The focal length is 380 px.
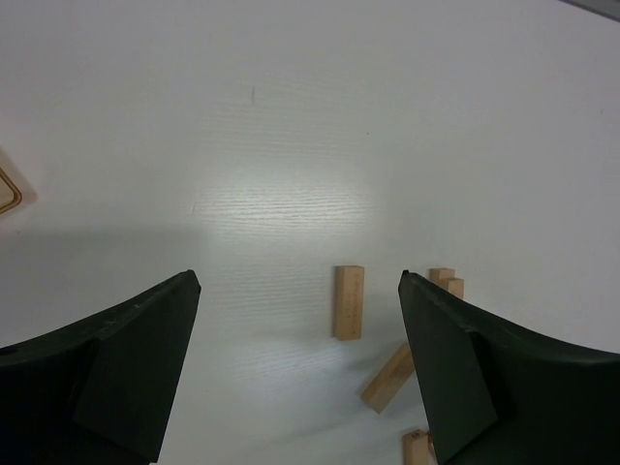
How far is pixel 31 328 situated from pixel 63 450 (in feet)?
0.85

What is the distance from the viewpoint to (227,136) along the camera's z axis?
1.076 feet

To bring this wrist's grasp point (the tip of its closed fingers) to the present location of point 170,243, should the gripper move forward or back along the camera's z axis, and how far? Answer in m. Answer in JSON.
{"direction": "forward", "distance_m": 0.165}

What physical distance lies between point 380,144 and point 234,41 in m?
0.17

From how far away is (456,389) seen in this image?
92 mm

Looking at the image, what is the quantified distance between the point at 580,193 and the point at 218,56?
21.06 inches

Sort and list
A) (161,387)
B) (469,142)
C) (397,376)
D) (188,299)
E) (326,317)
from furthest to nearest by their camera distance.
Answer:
(469,142), (397,376), (326,317), (188,299), (161,387)

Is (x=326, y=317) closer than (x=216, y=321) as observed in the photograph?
No

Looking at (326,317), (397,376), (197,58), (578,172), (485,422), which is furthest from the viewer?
(578,172)

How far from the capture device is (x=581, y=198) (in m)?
0.55

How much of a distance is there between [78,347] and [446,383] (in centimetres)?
8.8

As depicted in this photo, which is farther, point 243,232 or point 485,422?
point 243,232

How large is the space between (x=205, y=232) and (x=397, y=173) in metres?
0.21

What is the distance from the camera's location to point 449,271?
1.437 ft

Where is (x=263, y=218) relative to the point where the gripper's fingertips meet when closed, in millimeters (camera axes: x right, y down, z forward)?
(-39, -32, 199)

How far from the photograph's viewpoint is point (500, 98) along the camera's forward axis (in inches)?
18.32

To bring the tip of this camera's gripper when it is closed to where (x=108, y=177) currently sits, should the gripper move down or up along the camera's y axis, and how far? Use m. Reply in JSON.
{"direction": "up", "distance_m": 0.061}

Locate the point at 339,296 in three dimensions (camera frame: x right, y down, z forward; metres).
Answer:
(0.026, 0.064, 0.383)

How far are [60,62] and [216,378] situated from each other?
0.28m

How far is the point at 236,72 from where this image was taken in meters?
0.33

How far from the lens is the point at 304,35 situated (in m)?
0.35

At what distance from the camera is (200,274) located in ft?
1.07

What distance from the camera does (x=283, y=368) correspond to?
1.208ft

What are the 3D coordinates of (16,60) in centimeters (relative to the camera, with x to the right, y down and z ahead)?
(-20.6, -12.0, 26.2)

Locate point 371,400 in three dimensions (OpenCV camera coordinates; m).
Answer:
(0.062, 0.179, 0.404)

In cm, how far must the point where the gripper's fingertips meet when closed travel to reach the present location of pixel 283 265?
21.2
